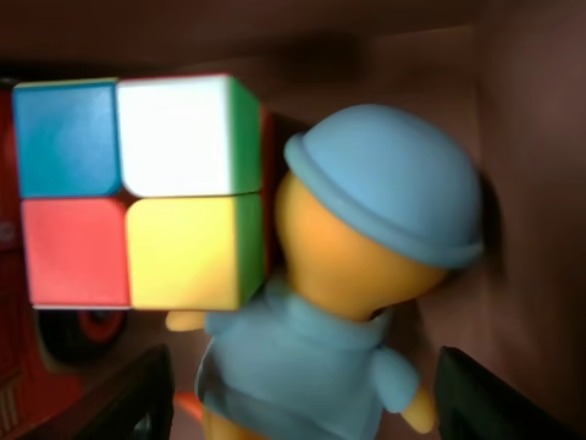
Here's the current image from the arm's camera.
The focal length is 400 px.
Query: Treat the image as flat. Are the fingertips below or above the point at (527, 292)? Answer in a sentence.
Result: The fingertips appear below the point at (527, 292) in the image.
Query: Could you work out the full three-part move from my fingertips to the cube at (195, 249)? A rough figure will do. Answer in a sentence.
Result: Move 24 millimeters to the left, 30 millimeters up and 3 millimeters forward.
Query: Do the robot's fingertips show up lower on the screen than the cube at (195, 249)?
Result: Yes.
